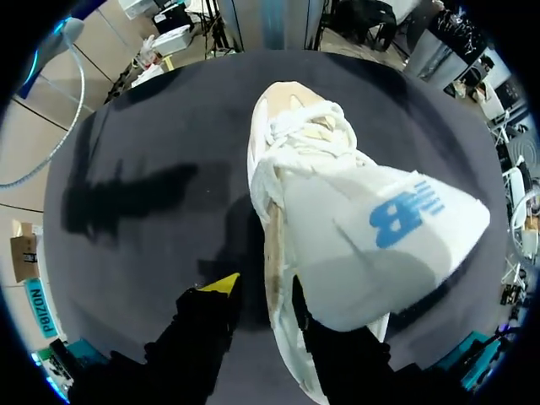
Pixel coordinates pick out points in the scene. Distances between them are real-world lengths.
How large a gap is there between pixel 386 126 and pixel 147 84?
1.412 feet

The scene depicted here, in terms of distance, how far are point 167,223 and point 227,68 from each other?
0.25 metres

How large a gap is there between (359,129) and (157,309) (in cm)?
36.3

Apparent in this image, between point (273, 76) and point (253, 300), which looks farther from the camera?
point (273, 76)

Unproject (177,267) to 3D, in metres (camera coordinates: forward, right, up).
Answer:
(0.186, -0.109, -0.074)

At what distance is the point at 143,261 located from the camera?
0.19 m

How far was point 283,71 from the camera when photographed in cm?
21.2

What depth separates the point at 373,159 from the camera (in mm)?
188

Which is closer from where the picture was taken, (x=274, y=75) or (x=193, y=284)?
(x=193, y=284)

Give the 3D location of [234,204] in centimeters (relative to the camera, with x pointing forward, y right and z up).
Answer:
(19.1, -3.7, 0.2)

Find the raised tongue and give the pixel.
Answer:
[371,245]

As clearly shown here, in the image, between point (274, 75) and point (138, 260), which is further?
point (274, 75)

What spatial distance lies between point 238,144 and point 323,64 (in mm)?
202

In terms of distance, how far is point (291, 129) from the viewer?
11.2 cm

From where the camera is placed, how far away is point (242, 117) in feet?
0.67

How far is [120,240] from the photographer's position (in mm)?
195

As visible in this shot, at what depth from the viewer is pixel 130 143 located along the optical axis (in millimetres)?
214

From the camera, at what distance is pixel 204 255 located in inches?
7.33
